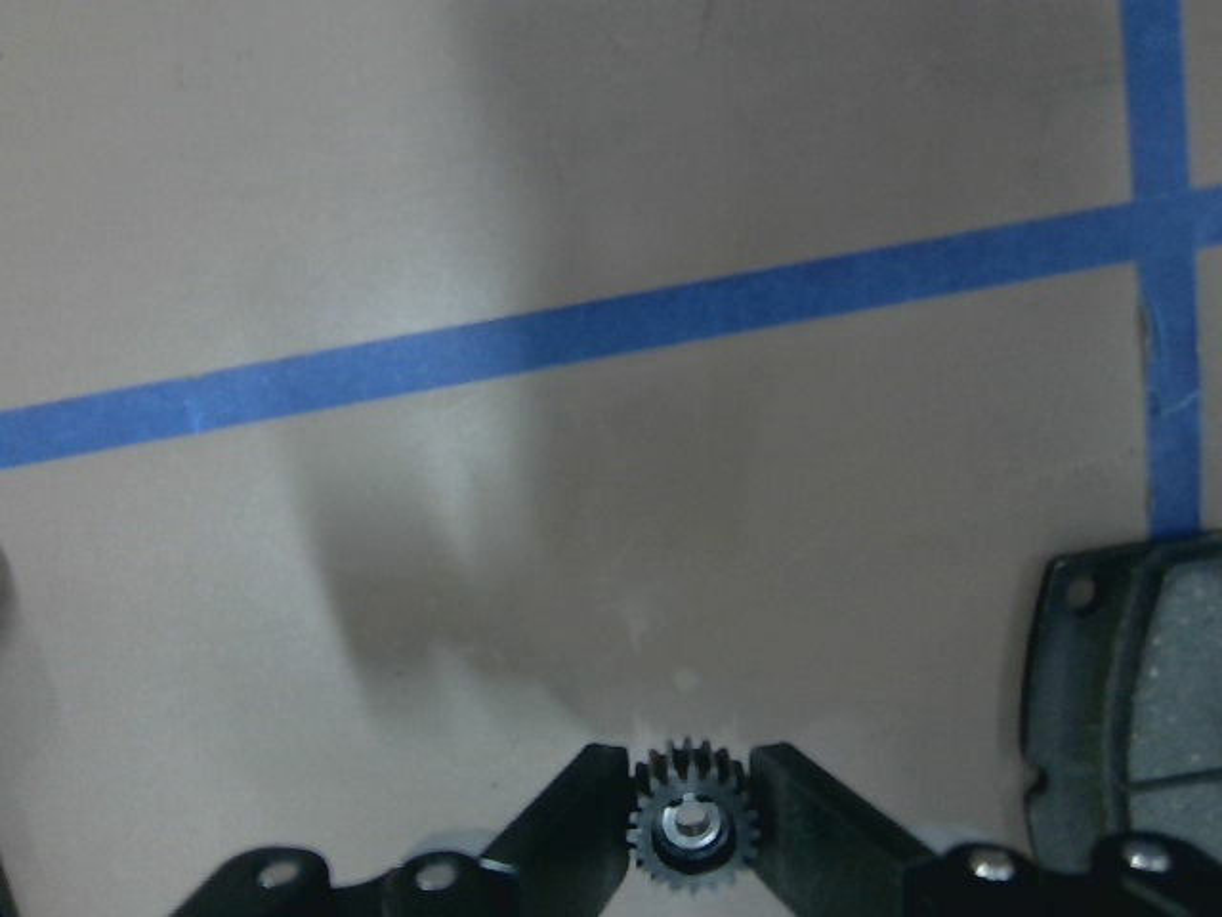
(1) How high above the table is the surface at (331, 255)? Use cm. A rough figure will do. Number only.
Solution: 0
